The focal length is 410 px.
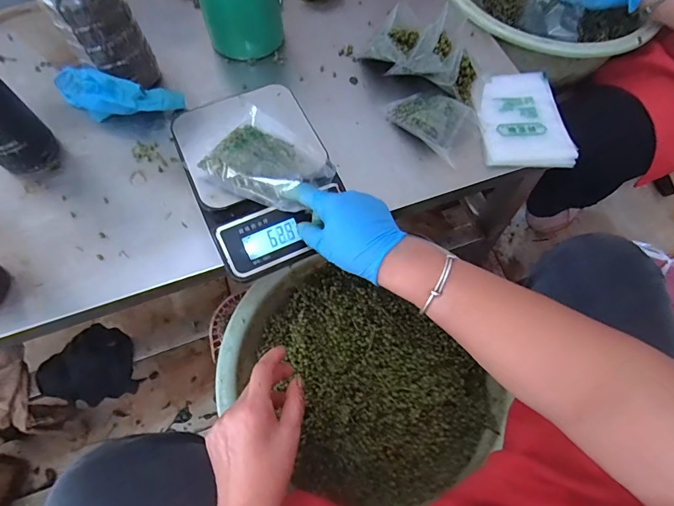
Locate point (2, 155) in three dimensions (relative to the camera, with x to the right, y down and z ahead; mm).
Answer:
(-379, -111, 496)

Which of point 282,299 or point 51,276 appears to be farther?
point 282,299

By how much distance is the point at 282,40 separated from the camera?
623 mm

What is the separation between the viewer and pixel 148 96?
53.8 centimetres

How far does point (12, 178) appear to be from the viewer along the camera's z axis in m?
0.53

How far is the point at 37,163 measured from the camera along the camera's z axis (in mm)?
525

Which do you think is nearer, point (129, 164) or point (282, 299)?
point (129, 164)

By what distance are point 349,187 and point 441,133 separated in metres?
0.13

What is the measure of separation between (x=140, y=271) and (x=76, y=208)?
12.0cm

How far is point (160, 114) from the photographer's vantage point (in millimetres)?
564

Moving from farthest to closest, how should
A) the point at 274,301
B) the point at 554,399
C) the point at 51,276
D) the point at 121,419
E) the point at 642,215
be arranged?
the point at 642,215 → the point at 121,419 → the point at 274,301 → the point at 51,276 → the point at 554,399

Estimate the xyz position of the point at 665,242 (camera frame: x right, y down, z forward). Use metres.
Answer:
(0.830, -0.027, 0.993)

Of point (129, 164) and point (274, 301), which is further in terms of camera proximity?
point (274, 301)

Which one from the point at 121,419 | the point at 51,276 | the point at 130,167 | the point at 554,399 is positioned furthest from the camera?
the point at 121,419

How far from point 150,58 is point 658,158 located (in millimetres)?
781

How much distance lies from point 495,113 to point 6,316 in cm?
60.7

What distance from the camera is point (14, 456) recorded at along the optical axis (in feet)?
2.57

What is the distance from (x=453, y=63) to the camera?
18.85 inches

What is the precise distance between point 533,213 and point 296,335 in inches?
26.57

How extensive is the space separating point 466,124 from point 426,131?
4.8 centimetres

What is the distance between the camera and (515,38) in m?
0.60

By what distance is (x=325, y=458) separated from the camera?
48.8 cm

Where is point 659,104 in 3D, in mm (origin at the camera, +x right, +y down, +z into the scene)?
(490, -226, 598)
